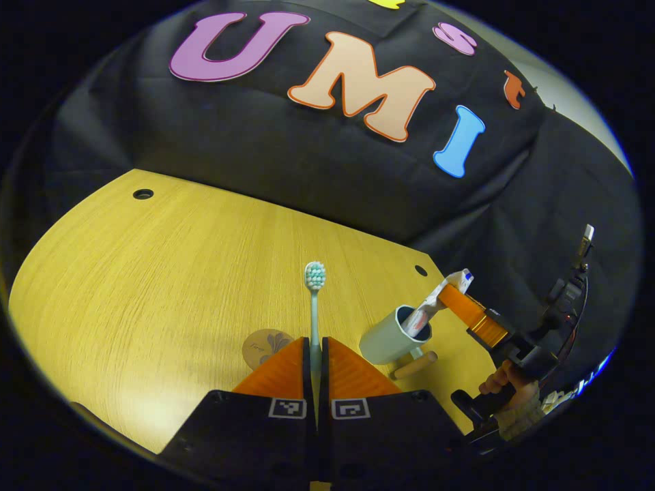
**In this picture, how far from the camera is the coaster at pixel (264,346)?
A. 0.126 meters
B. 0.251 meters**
B

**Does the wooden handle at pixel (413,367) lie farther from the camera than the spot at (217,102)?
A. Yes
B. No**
B

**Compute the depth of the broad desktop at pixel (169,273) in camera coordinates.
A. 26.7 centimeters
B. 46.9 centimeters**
A

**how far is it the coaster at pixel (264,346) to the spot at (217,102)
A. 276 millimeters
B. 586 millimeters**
B

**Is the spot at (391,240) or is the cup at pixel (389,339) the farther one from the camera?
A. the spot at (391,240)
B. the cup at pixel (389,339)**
A

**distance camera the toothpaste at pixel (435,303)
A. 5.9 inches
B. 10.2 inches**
B

